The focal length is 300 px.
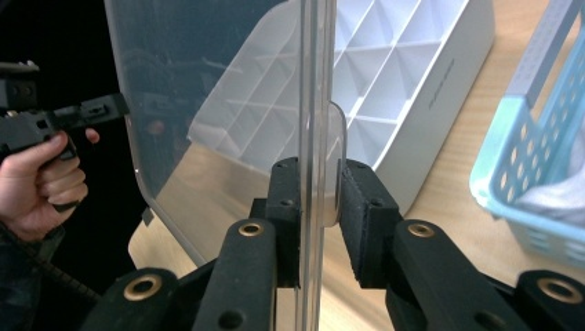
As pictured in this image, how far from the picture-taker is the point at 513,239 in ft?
0.64

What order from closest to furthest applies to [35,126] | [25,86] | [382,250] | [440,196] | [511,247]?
[382,250]
[511,247]
[440,196]
[35,126]
[25,86]

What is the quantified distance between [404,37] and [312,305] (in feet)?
0.86

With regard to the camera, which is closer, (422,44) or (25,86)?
(422,44)

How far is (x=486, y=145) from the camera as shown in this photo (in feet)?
0.50

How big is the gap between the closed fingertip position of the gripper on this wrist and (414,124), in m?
0.12

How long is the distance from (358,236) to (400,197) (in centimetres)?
15.7

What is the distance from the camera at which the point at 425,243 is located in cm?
6.6

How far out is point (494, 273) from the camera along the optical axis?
193 mm

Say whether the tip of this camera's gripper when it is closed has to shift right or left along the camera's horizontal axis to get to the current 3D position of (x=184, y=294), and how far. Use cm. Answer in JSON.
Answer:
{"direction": "left", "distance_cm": 3.1}

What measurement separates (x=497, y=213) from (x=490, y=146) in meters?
0.04

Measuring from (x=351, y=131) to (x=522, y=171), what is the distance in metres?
0.13

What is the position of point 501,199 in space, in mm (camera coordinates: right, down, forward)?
(108, 18, 153)

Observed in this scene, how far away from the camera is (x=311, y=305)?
0.10 meters

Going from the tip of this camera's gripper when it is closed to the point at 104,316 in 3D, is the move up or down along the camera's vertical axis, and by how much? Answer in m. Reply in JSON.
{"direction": "down", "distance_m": 0.019}

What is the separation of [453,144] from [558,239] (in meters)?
0.12

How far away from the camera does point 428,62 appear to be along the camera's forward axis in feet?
0.88

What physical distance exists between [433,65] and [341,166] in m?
0.15

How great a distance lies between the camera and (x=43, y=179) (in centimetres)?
31.2

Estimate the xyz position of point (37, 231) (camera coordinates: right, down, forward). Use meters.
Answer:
(-0.284, 0.074, 0.333)

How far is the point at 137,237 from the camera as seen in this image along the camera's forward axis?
0.53 m

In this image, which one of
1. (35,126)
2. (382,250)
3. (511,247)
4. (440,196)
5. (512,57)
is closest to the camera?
(382,250)

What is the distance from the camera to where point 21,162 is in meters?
0.29

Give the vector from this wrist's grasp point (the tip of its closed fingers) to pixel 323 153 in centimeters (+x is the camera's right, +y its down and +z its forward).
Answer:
(0.1, -1.0, -2.1)

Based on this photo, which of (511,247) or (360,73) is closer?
(511,247)

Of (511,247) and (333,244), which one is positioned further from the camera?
(333,244)

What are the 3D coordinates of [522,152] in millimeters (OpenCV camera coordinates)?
(125, -7, 162)
